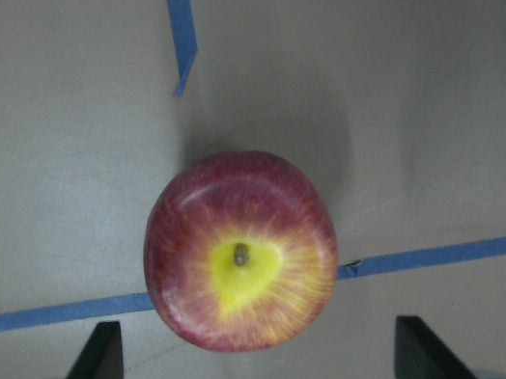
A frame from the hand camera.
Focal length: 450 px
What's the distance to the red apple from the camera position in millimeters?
154 mm
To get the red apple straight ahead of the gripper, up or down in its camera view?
up
